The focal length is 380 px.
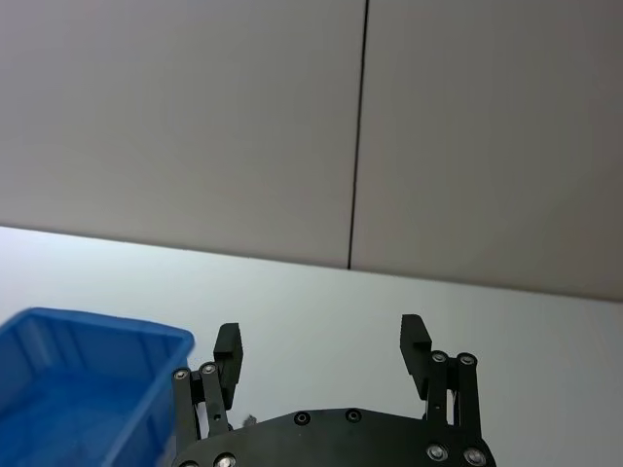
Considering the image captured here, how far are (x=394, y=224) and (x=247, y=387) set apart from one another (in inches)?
11.01

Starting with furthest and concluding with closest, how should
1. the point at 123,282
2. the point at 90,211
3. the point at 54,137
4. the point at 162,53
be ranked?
the point at 90,211
the point at 54,137
the point at 123,282
the point at 162,53

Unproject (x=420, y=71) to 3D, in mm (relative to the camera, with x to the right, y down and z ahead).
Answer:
(122, -181, 424)

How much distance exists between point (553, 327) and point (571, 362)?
0.054m

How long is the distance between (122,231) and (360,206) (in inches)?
15.65

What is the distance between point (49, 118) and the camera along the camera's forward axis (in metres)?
0.561

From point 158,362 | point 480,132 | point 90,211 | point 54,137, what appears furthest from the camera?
point 90,211

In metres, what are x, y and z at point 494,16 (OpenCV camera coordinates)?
(0.186, -0.221, 0.384)

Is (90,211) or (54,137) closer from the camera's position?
(54,137)

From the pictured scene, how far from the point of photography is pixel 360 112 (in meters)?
0.461

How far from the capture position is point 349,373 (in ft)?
1.291

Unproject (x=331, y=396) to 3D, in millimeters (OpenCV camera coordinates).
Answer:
(21, 157, 369)

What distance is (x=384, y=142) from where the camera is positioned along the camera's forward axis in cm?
46.9

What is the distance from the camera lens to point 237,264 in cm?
56.3

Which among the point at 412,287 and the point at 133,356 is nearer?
the point at 133,356

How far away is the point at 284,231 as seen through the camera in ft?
1.846

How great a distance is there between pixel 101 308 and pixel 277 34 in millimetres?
397

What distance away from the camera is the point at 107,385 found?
0.374m

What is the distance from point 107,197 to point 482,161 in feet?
1.806

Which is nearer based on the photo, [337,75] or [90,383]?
[90,383]

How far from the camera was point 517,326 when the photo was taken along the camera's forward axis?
0.453 meters

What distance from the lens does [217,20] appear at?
17.57 inches

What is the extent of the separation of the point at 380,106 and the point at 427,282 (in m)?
0.241
